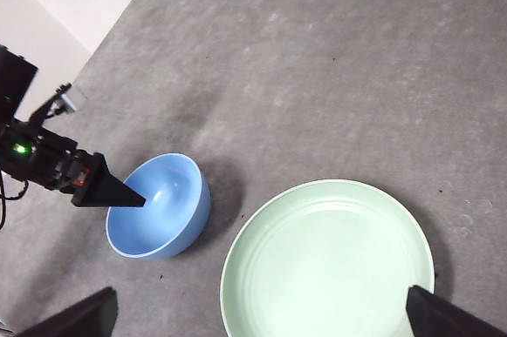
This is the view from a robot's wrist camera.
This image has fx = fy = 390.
Query: What is the separation between the fingertips and the blue bowl near (x=161, y=229)?
A) 22.7 centimetres B) 66.9 centimetres C) 39.0 centimetres D) 13.3 centimetres
Result: C
Query: Compute the distance along the gripper's forward axis from the finger tips to the green plate near (x=321, y=266).
A) 11.3 centimetres B) 22.7 centimetres C) 92.1 centimetres D) 45.8 centimetres
Result: B
Query: What lateral offset do the fingertips have to make up to be aligned with the green plate near (x=321, y=266)?
A) right by 5.7 centimetres B) left by 5.7 centimetres
Result: A
